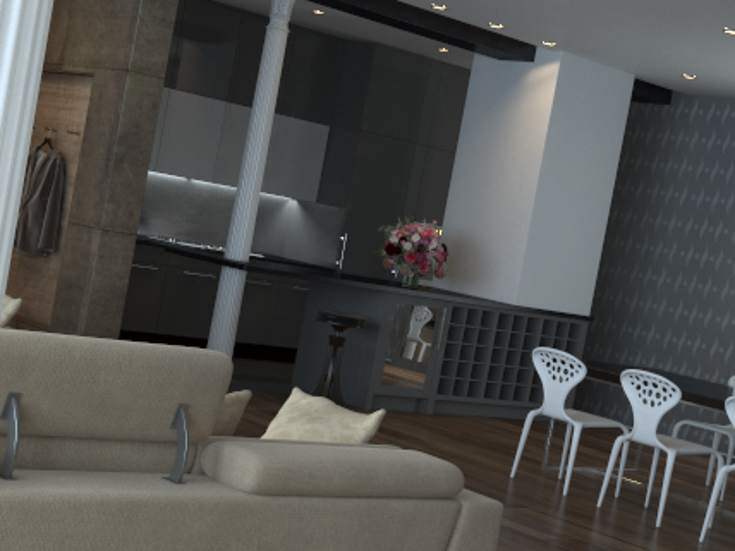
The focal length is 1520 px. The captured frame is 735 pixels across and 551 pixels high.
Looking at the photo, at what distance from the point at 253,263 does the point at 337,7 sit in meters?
2.03

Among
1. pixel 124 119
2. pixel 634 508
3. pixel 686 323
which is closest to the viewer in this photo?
pixel 634 508

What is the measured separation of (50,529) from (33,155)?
6.98 meters

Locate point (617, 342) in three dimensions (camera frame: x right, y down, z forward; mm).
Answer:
(2252, 604, 13654)

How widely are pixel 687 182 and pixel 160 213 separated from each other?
15.2 ft

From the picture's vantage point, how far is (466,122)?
12.8 m

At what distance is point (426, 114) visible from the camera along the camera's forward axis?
46.9ft

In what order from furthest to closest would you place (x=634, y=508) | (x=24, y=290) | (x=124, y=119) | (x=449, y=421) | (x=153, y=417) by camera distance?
(x=449, y=421)
(x=24, y=290)
(x=124, y=119)
(x=634, y=508)
(x=153, y=417)

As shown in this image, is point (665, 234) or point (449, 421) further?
point (665, 234)

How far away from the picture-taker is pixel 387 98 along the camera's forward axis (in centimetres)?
1396

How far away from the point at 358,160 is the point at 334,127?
0.46 metres

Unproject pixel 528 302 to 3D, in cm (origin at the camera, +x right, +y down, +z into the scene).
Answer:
(130, 22, 1227)

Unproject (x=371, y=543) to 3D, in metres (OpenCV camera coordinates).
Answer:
(0.01, 0.77, 4.36)

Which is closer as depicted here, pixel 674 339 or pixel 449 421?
pixel 449 421

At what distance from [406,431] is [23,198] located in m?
3.04

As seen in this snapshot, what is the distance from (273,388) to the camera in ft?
38.0

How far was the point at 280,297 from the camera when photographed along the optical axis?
13.5 meters

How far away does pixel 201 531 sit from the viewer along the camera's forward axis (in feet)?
13.0

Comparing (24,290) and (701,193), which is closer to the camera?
(24,290)

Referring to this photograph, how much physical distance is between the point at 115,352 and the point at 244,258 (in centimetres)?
696

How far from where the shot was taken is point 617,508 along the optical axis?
28.8ft

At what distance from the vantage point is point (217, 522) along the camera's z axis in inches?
157

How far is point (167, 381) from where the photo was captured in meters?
4.02
